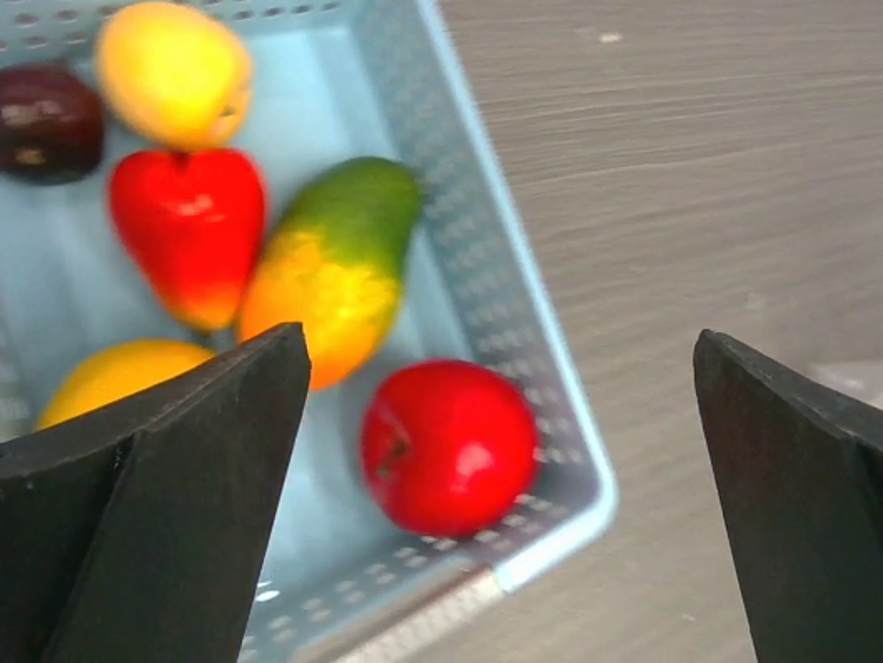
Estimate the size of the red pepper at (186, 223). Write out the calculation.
True size ≈ 7.1 cm
Edge pixels: (186, 154), (186, 323)
Size in the image = 323 − 154 = 169 px
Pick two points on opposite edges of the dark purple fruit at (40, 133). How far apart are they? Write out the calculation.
True size ≈ 4.8 cm
Edge pixels: (40, 64), (40, 182)
Size in the image = 182 − 64 = 118 px
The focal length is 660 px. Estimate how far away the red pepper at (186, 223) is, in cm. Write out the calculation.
Depth = focal length × true size / size in the image = 660 × 7.1 / 169 = 27.7 cm
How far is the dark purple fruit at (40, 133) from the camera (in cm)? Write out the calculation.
Depth = focal length × true size / size in the image = 660 × 4.8 / 118 = 26.8 cm
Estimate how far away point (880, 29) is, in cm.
59.9
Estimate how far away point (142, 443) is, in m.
0.082
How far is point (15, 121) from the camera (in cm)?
25.0
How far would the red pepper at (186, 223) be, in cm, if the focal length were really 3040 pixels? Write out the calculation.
Depth = focal length × true size / size in the image = 3040 × 7.1 / 169 = 127.7 cm
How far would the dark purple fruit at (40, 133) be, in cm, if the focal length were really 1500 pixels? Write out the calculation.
Depth = focal length × true size / size in the image = 1500 × 4.8 / 118 = 61.0 cm
